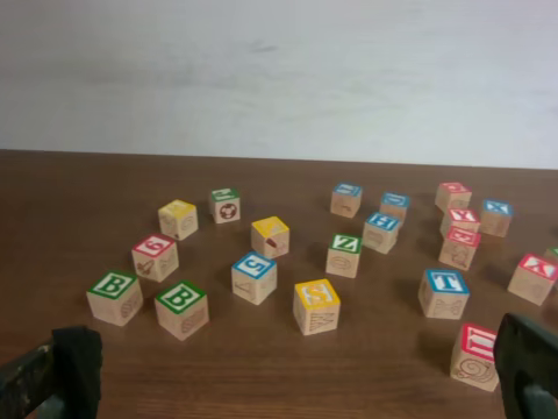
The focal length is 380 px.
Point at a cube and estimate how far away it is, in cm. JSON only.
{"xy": [114, 295], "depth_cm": 30.3}
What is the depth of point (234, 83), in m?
0.571
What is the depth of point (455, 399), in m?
0.265
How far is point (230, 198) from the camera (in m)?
0.448
